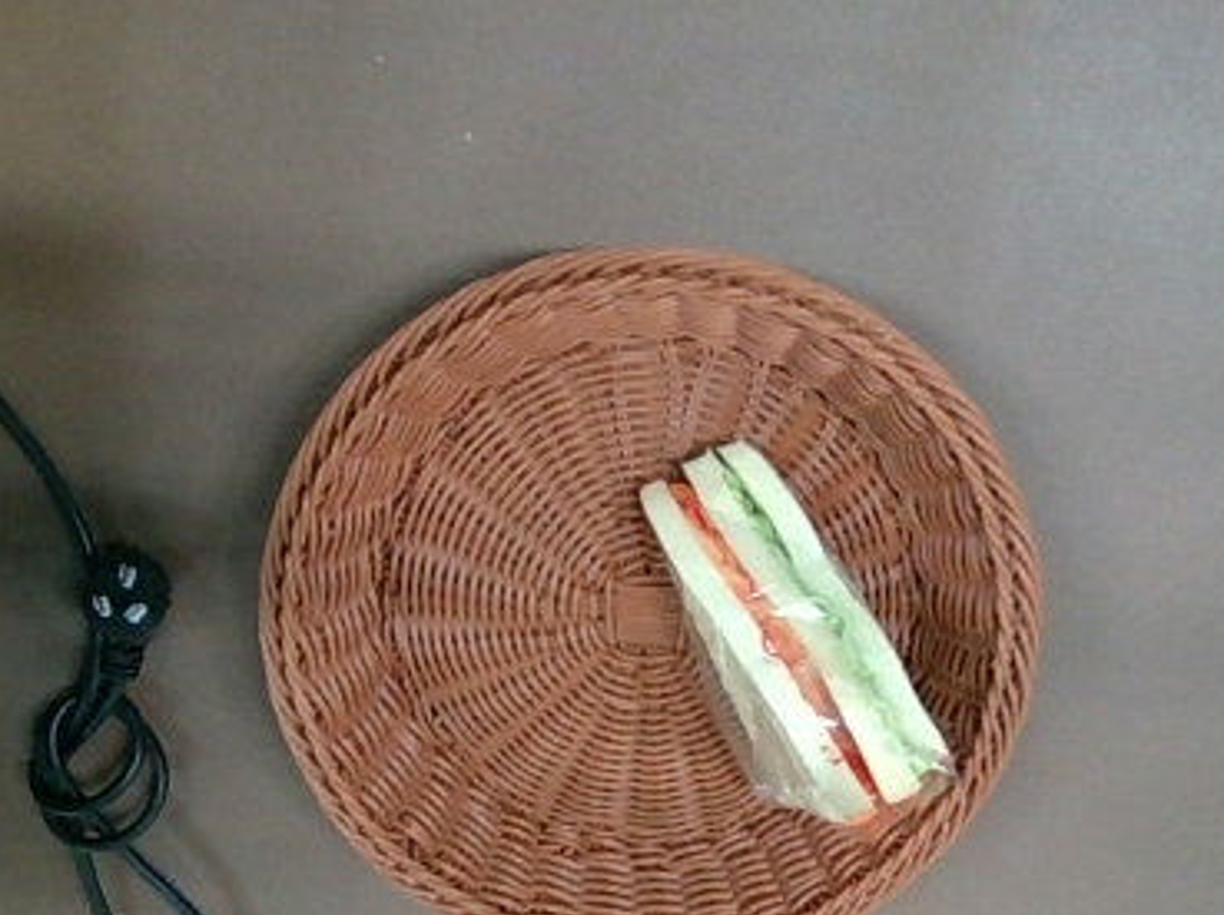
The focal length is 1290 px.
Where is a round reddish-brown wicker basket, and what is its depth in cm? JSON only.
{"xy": [499, 724], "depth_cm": 54.2}
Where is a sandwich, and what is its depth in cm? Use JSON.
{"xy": [847, 747], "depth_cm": 42.6}
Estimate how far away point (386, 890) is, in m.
0.589
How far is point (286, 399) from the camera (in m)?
0.511
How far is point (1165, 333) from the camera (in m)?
0.490
